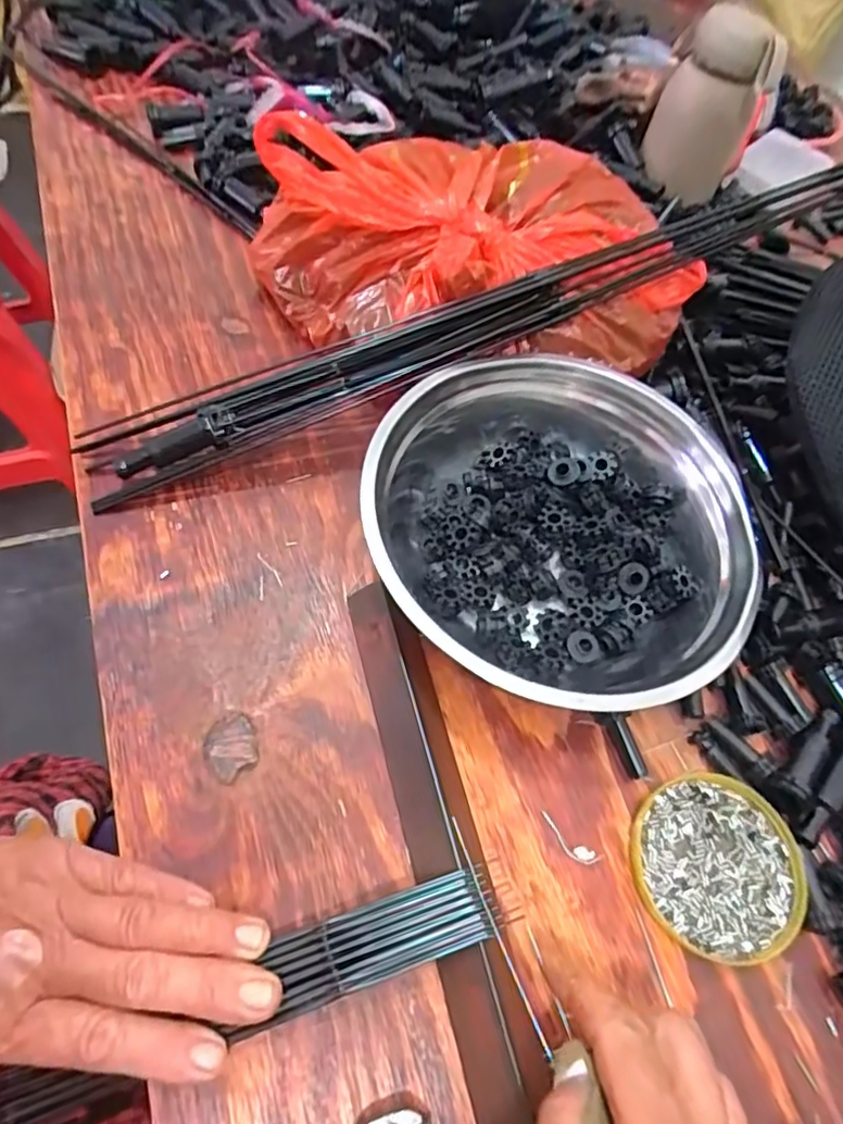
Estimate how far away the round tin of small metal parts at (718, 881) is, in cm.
31.4
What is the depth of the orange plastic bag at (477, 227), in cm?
43.3
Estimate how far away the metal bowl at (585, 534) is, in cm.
36.2
